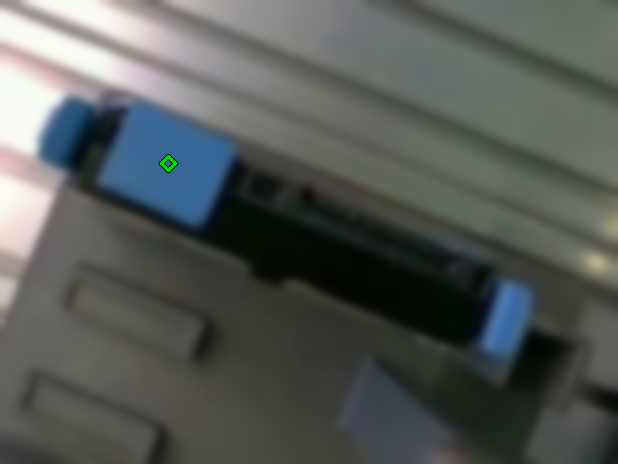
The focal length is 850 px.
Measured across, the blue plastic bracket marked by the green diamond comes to 1 in.
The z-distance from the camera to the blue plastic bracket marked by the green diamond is 7 in.
